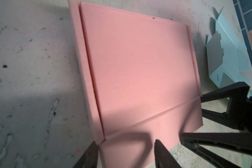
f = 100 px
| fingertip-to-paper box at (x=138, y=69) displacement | right: 14 mm / up: 55 mm / forward: 39 mm |
